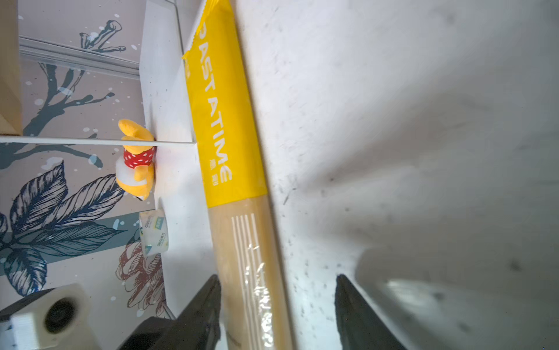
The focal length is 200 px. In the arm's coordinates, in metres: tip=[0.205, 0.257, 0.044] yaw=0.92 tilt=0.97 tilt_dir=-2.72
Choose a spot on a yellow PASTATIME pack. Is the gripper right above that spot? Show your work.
Yellow PASTATIME pack: pixel (216, 82)
Going straight down, the gripper lands at: (321, 261)
Offset right in the image: about -0.078 m
Offset up in the image: about 0.111 m
Image right, in the arm's axes = (cos(yaw), sin(yaw)) = (cos(0.92), sin(0.92)) = (0.606, 0.796)
Image up, in the arm's axes = (-sin(yaw), cos(yaw)) = (-0.796, 0.606)
Move = offset right * image right + offset up * image up = -0.078 * (0.606, 0.796) + 0.111 * (-0.796, 0.606) = (-0.136, 0.005) m
New position = tip + move = (0.205, 0.257) + (-0.136, 0.005) = (0.069, 0.262) m
Distance to move = sqrt((-0.136)^2 + 0.005^2) = 0.136 m
Lined up (within 0.02 m)? 0.136 >= 0.02, so no
